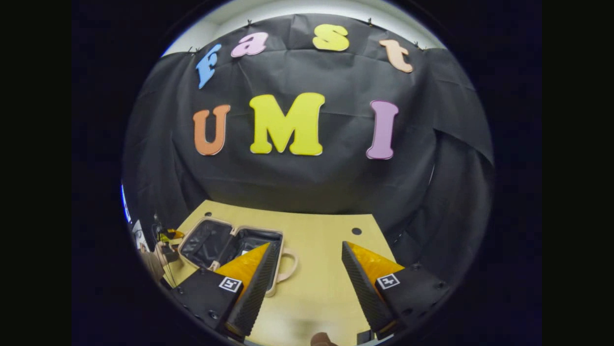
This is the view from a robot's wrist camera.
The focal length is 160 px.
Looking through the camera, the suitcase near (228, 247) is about 497 millimetres away.
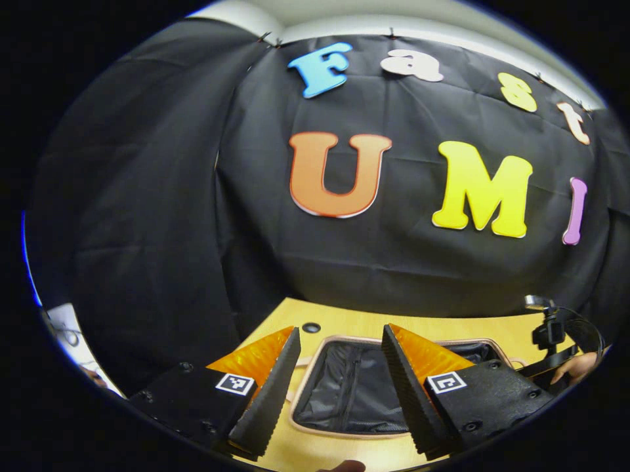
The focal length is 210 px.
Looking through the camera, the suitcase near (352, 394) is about 238 millimetres away.
